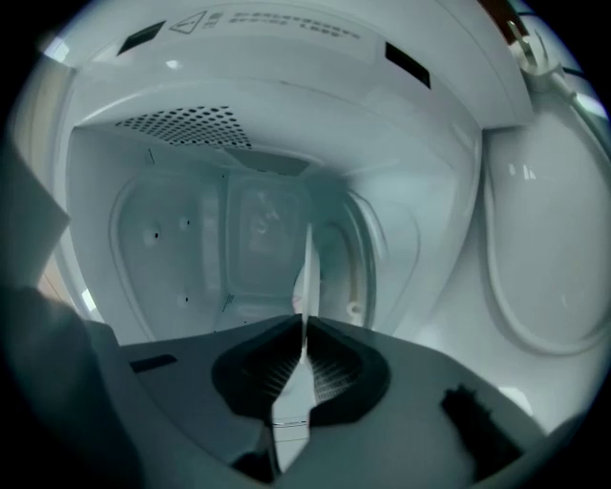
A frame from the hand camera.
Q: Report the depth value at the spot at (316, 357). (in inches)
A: It's roughly 3.4 in from the lens.
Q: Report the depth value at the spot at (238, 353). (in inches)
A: It's roughly 2.0 in from the lens.
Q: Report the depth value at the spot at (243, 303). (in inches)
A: It's roughly 11.1 in from the lens.
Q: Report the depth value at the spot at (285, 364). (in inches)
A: It's roughly 3.2 in from the lens.
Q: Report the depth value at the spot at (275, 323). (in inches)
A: It's roughly 3.5 in from the lens.
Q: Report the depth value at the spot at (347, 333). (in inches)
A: It's roughly 3.0 in from the lens.
